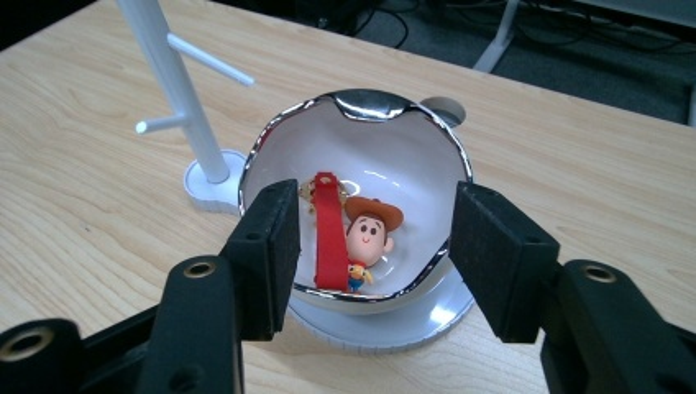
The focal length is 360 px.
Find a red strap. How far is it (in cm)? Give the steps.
Pixel: (329, 229)
Endpoints: (317, 233), (344, 231)
Size in the image = √((344 - 317)² + (233 - 231)²) = 27 px
Actual size ≈ 1.6 cm
Depth = focal length · actual size / size in the image = 360 · 1.6 / 27 = 21.3 cm
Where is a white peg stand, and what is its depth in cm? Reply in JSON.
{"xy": [168, 74], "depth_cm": 22.0}
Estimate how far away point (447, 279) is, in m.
0.245
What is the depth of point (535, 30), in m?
1.605
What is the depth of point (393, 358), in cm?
22.8
